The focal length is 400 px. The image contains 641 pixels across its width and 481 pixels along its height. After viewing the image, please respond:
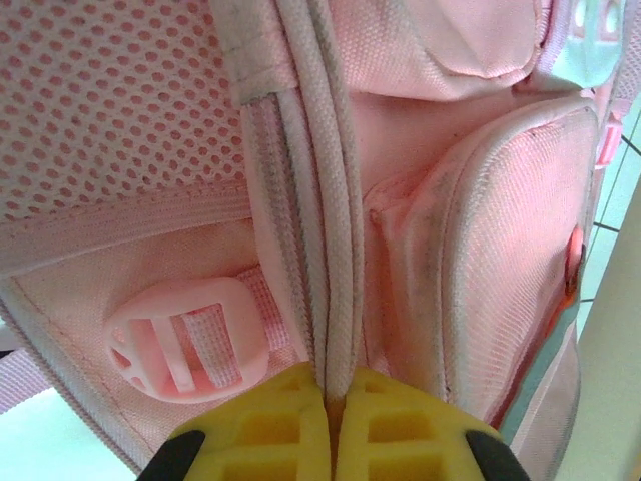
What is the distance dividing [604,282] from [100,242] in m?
0.69

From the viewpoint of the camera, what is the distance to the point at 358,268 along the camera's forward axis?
0.262 feet

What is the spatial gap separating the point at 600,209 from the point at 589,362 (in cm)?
26.9

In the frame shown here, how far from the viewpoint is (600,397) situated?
1.927ft

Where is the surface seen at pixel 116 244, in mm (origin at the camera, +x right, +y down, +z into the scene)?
(-50, 0, 97)

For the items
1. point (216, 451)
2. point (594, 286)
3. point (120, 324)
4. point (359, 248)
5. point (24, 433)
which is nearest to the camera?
point (216, 451)

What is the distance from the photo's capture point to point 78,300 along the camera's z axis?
0.330ft

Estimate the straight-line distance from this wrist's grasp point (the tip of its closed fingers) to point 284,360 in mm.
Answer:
27

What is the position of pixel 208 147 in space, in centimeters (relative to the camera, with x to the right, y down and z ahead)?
(-2.7, -2.3, 9.7)

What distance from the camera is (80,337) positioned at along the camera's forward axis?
0.10 meters

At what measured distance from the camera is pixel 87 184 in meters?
0.09

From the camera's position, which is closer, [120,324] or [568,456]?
[120,324]

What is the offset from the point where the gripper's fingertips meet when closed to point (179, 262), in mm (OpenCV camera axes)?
(-38, -29, 12)

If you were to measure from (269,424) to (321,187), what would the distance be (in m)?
0.04

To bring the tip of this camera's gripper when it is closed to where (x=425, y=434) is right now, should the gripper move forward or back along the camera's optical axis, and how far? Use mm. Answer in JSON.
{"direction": "back", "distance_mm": 28}

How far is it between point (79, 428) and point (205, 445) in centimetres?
13.1

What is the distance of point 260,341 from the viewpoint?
110mm

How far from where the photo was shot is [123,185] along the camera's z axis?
0.311 feet

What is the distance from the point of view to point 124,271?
10.2 cm

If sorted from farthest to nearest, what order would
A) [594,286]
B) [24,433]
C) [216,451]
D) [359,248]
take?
[594,286], [24,433], [359,248], [216,451]

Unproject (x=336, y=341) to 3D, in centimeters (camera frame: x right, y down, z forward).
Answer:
(0.4, 2.0, 8.0)

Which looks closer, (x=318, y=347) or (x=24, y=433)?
(x=318, y=347)

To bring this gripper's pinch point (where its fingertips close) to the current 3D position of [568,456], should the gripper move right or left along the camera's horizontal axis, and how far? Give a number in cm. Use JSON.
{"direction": "right", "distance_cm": 39.0}

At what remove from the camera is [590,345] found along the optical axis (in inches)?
23.57

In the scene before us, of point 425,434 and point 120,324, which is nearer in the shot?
point 425,434

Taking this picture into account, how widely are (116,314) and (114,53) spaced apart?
6.2 cm

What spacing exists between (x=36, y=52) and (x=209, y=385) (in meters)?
0.09
